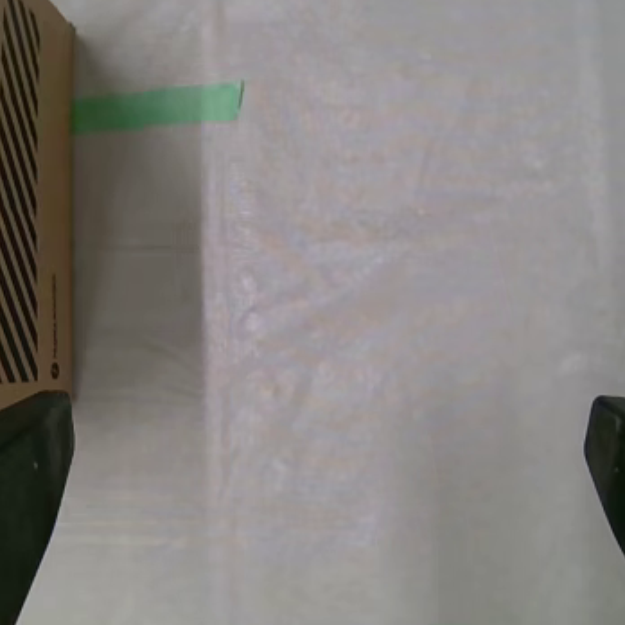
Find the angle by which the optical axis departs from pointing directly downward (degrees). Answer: 6°
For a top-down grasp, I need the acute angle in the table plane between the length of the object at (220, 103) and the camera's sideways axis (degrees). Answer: 2°
